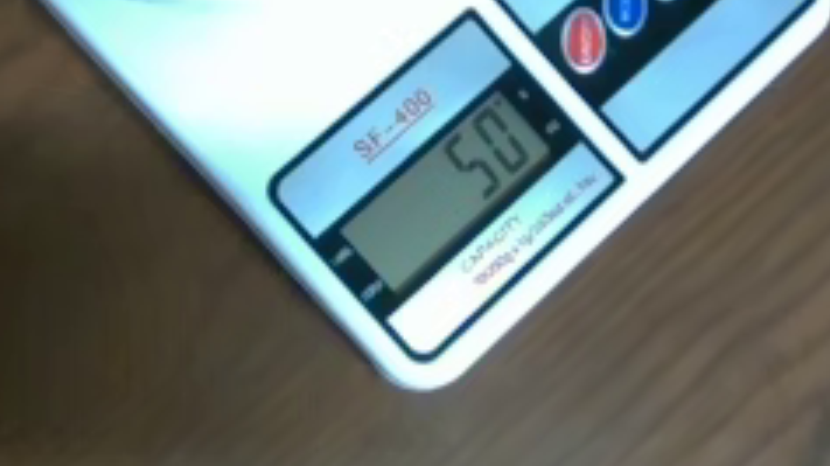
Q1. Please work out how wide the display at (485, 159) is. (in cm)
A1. Probably around 2.0 cm.

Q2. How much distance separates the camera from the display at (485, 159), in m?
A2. The depth is 0.268 m.

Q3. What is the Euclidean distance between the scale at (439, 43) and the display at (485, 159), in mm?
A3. Looks like 30 mm.

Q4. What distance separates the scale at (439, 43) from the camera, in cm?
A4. About 27.0 cm.

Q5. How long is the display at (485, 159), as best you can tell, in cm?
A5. I'd say 5.2 cm.

